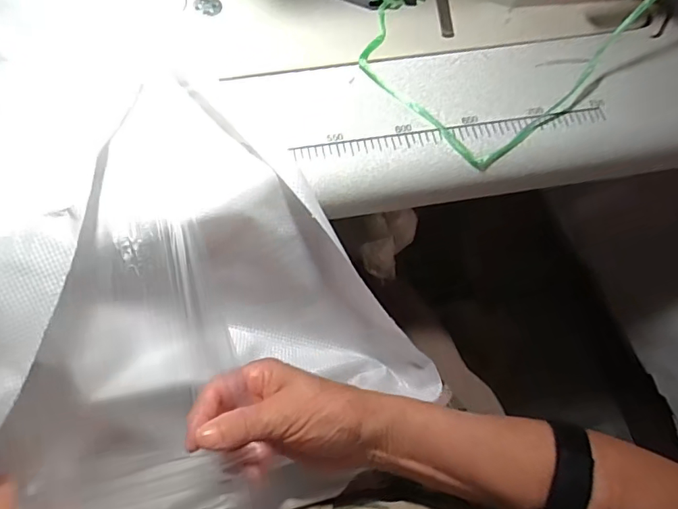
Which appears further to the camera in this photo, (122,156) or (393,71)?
(393,71)

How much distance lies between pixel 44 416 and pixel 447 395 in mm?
338

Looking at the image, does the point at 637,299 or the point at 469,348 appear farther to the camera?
the point at 469,348

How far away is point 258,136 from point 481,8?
0.708 ft

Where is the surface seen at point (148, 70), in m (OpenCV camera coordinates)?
(-0.135, -0.130, 0.344)

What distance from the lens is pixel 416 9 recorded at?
399mm

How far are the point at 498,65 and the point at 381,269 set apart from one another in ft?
0.742

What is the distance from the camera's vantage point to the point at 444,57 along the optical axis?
0.383 m

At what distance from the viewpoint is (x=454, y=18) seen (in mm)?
402

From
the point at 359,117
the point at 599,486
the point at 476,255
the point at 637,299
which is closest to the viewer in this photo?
the point at 599,486

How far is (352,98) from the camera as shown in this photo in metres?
0.363

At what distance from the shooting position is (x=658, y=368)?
0.641 m

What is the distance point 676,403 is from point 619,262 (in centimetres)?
17.9

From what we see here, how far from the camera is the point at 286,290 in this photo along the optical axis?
38.7 centimetres

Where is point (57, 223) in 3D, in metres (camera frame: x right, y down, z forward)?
(-0.160, -0.017, 0.274)

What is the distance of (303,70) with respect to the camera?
1.211 ft

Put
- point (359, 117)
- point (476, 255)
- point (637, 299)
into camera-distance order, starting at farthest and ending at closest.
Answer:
point (476, 255) → point (637, 299) → point (359, 117)

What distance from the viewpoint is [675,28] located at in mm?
410

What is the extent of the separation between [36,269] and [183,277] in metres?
0.083

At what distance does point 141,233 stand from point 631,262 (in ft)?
1.951

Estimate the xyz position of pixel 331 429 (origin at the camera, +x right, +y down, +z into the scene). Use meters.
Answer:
(-0.005, 0.106, 0.305)

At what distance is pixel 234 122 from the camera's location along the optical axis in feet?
1.103

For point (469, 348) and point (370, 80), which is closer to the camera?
point (370, 80)
